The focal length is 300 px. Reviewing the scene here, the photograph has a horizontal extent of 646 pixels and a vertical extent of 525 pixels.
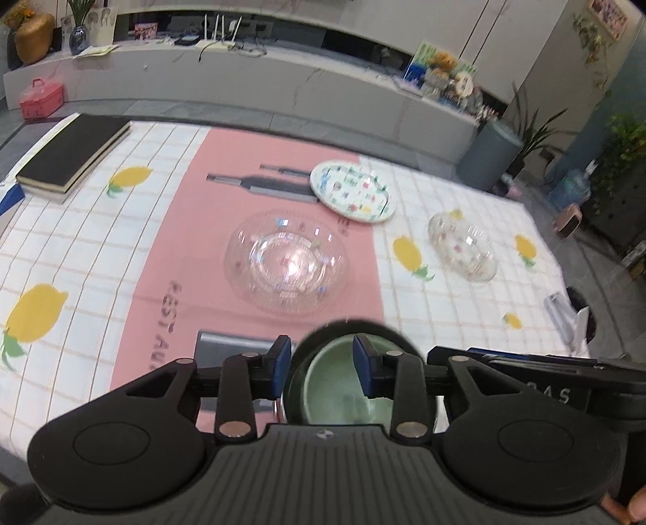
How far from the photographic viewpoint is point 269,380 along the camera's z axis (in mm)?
95

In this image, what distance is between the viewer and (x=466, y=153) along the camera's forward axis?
1.532 m

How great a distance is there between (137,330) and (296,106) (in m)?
1.412

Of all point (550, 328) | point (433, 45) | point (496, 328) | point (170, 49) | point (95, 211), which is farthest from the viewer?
point (433, 45)

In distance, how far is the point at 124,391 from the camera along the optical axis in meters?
0.066

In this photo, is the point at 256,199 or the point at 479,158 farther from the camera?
the point at 479,158

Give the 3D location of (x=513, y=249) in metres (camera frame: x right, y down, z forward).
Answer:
(0.400, -0.044, 0.546)

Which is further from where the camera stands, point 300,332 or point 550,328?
point 550,328

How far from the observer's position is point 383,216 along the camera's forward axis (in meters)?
0.453

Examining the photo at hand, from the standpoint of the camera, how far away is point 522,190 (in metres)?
1.840

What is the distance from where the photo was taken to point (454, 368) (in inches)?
3.47

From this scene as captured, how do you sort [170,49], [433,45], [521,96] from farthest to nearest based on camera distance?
[521,96] → [433,45] → [170,49]

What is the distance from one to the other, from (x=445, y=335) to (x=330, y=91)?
1343 mm

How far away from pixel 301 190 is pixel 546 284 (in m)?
0.536

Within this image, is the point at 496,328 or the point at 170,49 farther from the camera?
the point at 170,49

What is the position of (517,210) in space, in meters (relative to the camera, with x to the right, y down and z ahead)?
(0.514, -0.160, 0.674)

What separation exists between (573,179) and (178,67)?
2.793 meters

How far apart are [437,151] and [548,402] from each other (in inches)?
69.66

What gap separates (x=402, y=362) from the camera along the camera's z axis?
97 mm

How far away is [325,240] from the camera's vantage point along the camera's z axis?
1.327 feet

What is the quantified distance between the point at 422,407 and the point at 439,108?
166.2 cm

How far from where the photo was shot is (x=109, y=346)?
24.1 centimetres

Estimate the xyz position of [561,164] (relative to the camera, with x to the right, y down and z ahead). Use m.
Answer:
(1.939, -0.864, 1.781)
